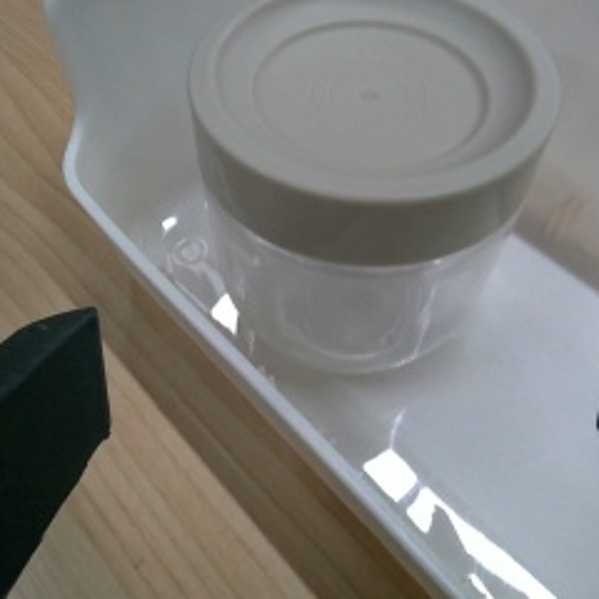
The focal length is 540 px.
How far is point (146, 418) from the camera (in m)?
0.17
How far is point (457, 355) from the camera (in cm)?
17.8
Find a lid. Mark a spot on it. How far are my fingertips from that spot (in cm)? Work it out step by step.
Where the fingertips would meet: at (346, 330), depth ≈ 11.2 cm
Lid: at (375, 103), depth ≈ 11.9 cm
Ahead = object depth − fingertip depth = 11.9 − 11.2 = 0.7 cm
Right of the fingertips ≈ 0.7 cm
Down from the fingertips ≈ -5.0 cm
Straight-line distance = √(ahead² + right² + down²) = √(0.7² + 0.7² + (-5.0)²) = 5.1 cm
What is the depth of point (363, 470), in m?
0.16
